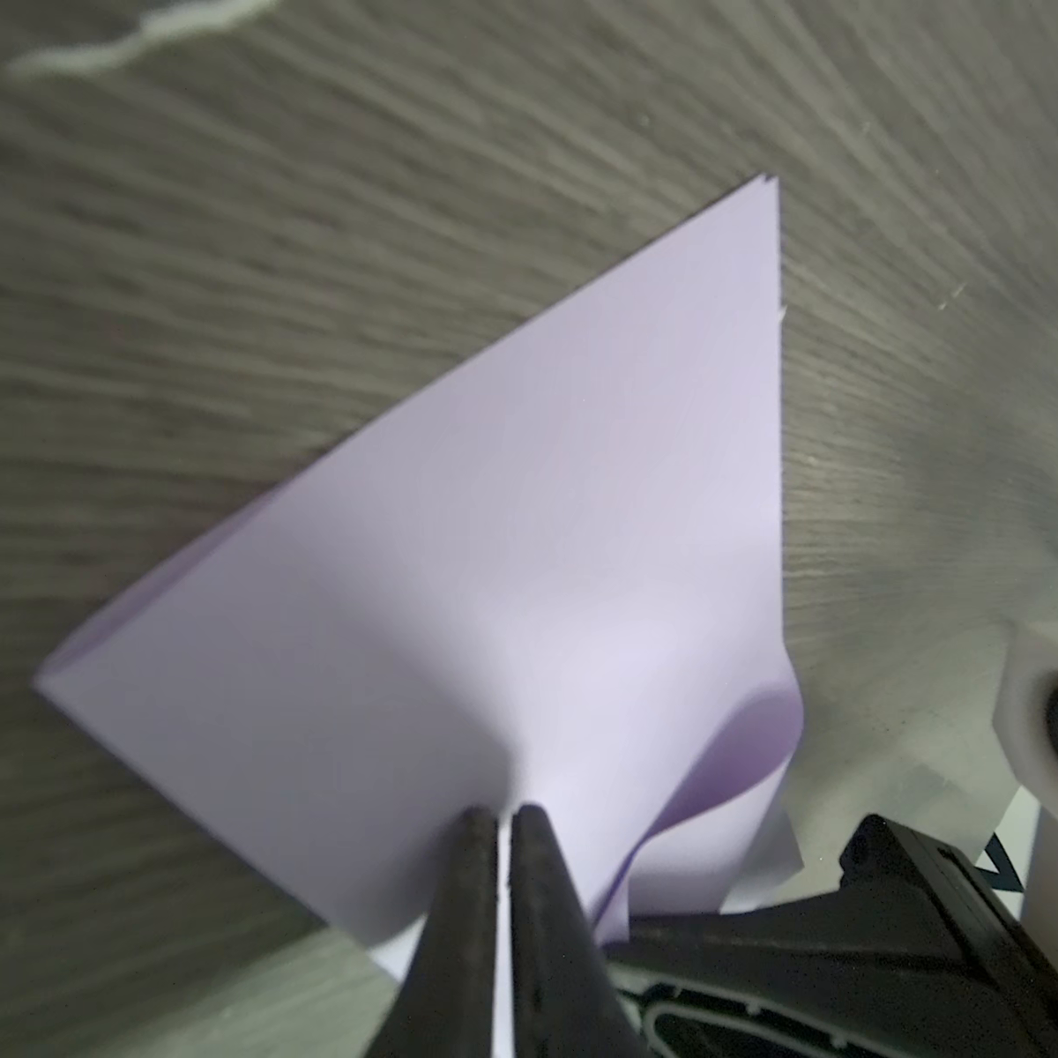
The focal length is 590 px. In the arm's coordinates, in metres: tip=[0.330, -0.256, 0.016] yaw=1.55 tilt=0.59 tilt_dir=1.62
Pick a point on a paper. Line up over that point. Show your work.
Paper: pixel (487, 619)
Going straight down, the gripper lands at: (480, 831)
Gap right in the image ≈ 0.000 m
Gap up in the image ≈ 0.039 m
Image right, in the arm's axes = (cos(yaw), sin(yaw)) = (cos(1.55), sin(1.55)) = (0.021, 1.000)
Image up, in the arm's axes = (-sin(yaw), cos(yaw)) = (-1.000, 0.021)
Move = gap right × image right + gap up × image up = 0.000 × (0.021, 1.000) + 0.039 × (-1.000, 0.021) = (-0.039, 0.001) m
Goal = tip + move = (0.330, -0.256) + (-0.039, 0.001) = (0.291, -0.255) m
Length of the move = √((-0.039)² + 0.001²) = 0.039 m
Lined up already (within 0.02 m)? 0.039 ≥ 0.02, so no
